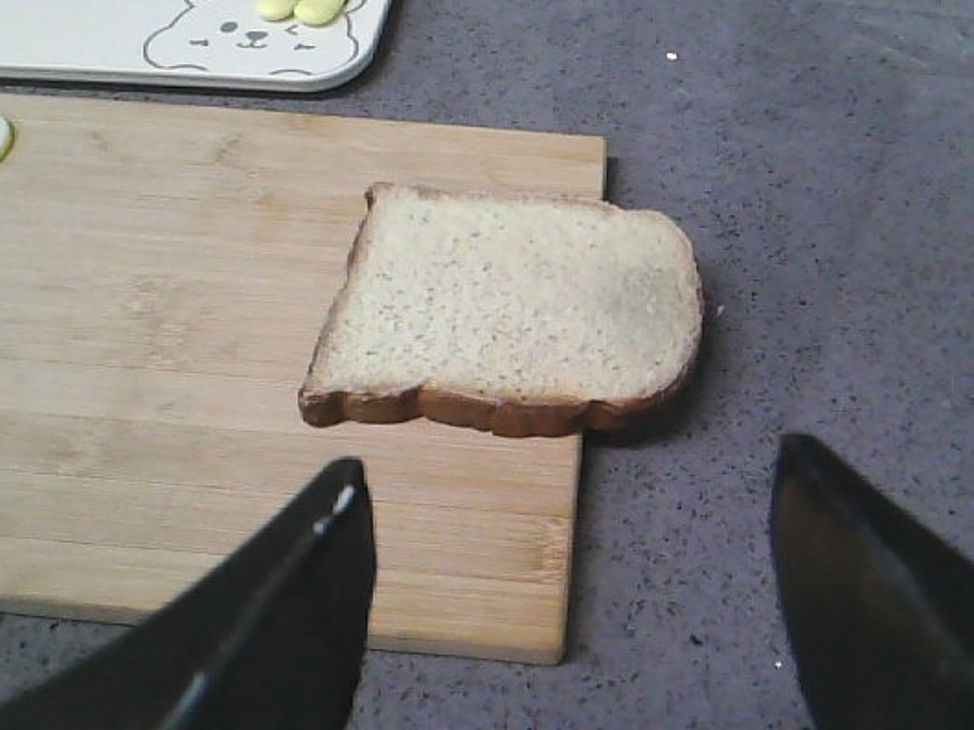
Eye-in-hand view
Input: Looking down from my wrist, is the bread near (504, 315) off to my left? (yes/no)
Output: Yes.
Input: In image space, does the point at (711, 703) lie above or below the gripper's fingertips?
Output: Below.
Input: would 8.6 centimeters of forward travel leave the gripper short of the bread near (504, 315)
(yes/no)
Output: Yes.
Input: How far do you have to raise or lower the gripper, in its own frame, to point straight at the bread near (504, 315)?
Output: Down: 6.2 centimeters.
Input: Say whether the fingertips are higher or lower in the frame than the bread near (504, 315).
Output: Lower.
